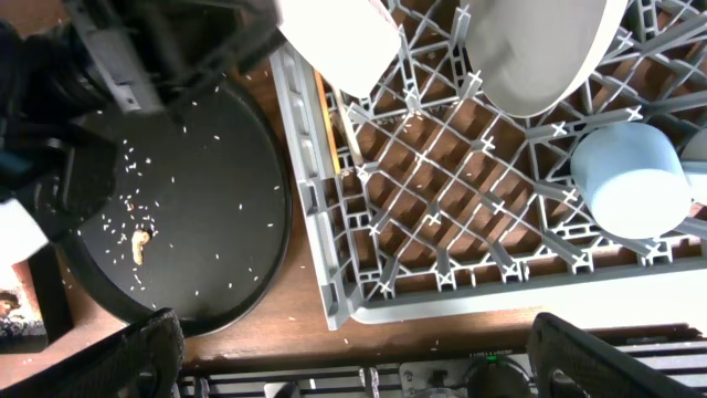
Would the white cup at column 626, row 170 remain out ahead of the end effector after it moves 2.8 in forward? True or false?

True

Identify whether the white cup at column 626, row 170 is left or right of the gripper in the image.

Right

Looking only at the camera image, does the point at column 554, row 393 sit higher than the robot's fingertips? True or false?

False

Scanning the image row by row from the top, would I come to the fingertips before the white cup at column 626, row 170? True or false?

False

